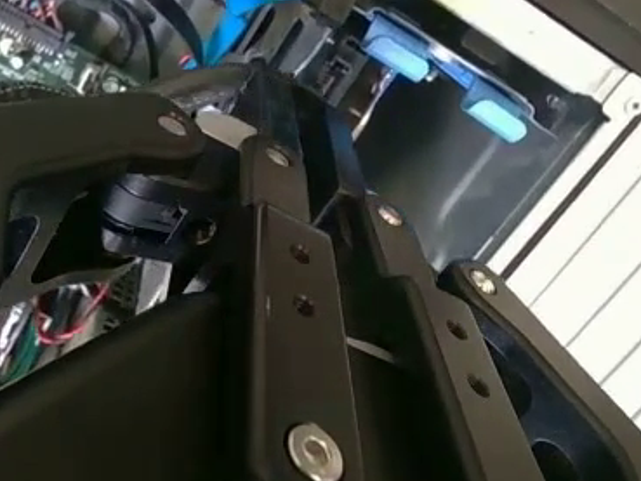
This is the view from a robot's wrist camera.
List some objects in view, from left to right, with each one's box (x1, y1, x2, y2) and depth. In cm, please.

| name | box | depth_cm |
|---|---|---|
| blue plastic latch | [363, 16, 431, 83] | 16.1 |
| blue plastic latch | [462, 78, 528, 144] | 16.8 |

